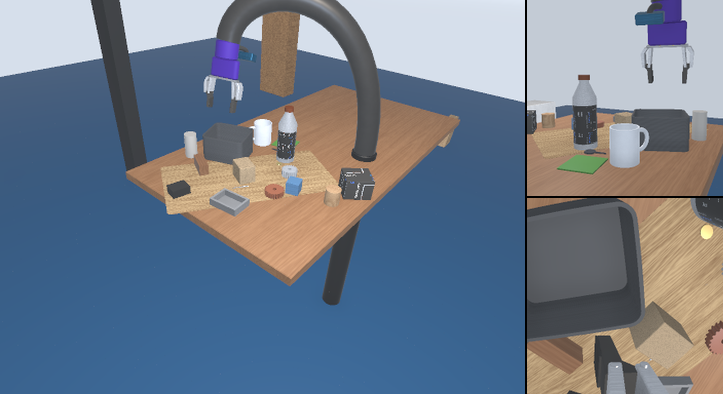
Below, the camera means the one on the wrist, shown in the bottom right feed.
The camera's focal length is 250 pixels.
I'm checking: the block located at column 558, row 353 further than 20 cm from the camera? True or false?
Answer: true
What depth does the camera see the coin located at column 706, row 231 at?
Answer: approx. 32.5 cm
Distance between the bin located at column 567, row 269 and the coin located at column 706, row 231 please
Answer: approx. 19.5 cm
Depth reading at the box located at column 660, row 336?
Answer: approx. 31.9 cm
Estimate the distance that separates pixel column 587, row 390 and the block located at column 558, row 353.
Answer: approx. 13.1 cm
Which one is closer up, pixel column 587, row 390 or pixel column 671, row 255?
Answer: pixel column 671, row 255
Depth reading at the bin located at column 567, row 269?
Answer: approx. 31.4 cm
